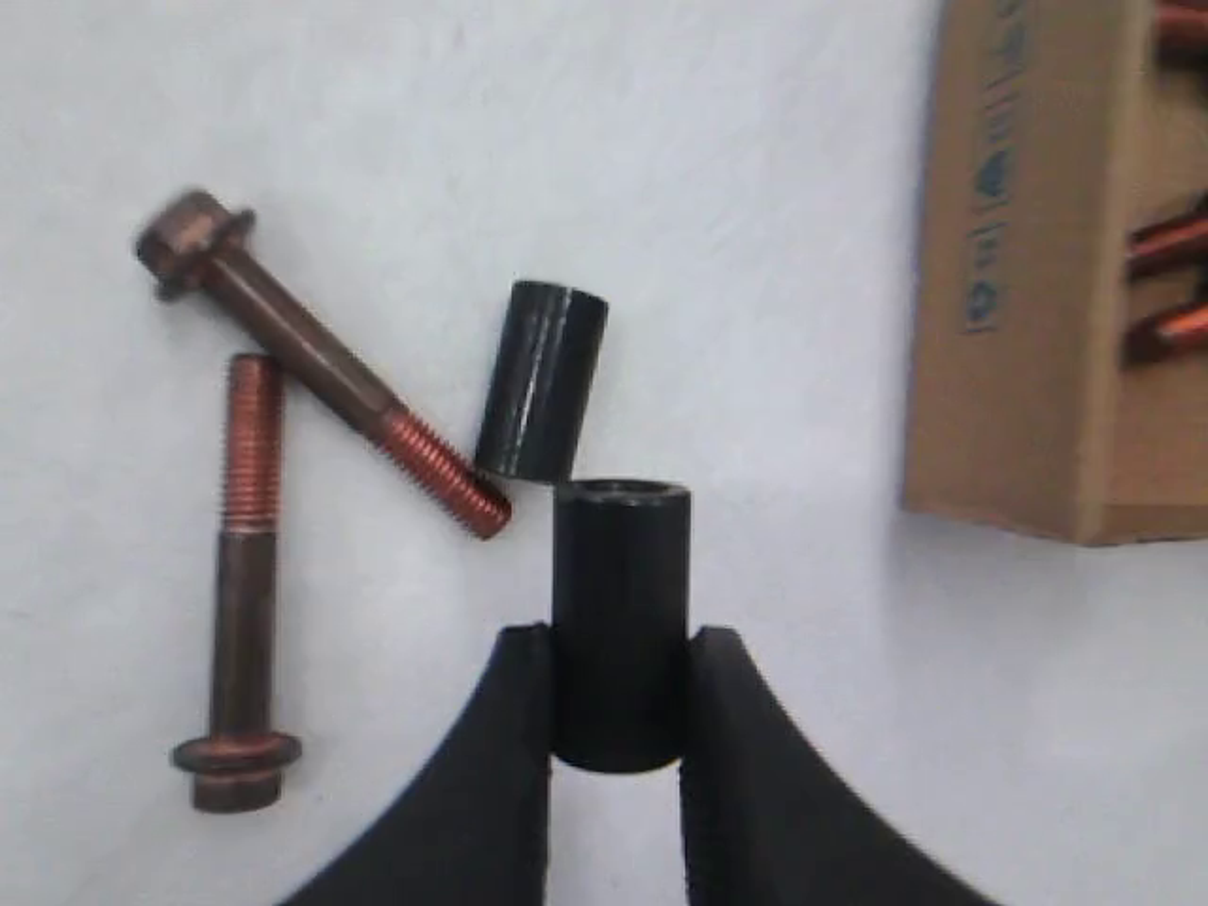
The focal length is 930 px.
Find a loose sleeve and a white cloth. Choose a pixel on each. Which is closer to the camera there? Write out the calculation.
Loose sleeve: at (542, 380), depth ≈ 16.0 cm
White cloth: at (754, 225), depth ≈ 18.3 cm
Depths: 16.0 < 18.3
Answer: loose sleeve
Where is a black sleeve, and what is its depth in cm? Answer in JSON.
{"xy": [620, 603], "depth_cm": 10.7}
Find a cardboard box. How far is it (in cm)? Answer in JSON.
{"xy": [1020, 284], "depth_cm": 15.4}
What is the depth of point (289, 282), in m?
0.17
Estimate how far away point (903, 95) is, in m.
0.19
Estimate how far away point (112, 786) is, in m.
0.17
